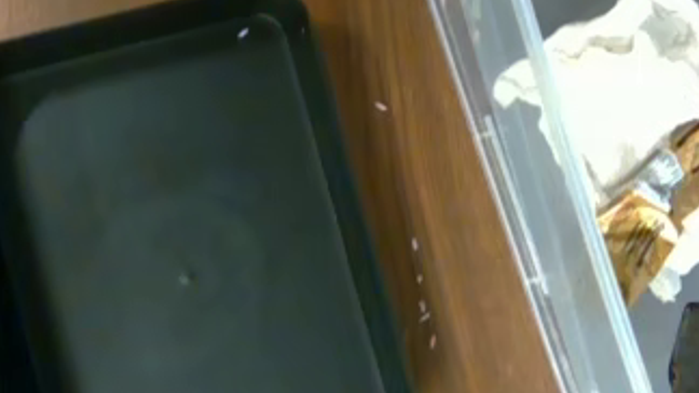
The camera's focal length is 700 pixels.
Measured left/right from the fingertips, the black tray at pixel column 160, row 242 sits nine centimetres left.
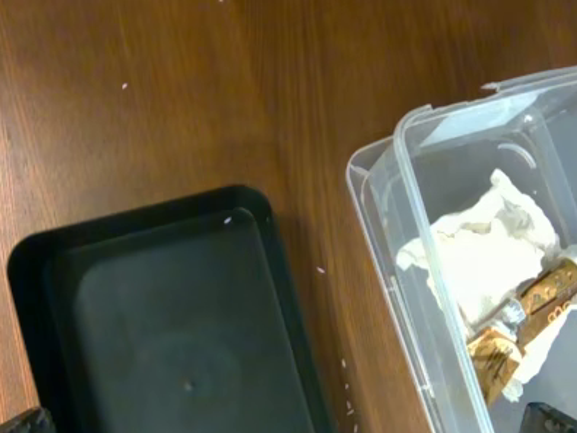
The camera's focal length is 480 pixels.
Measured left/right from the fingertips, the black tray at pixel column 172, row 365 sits nine centimetres left.
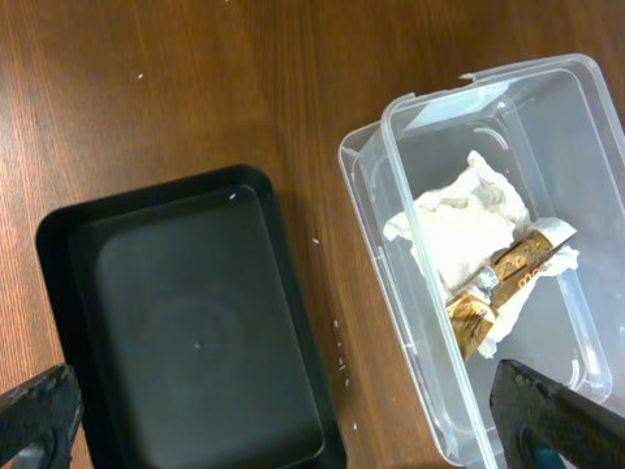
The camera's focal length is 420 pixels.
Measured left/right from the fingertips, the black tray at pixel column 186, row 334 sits nine centimetres left.
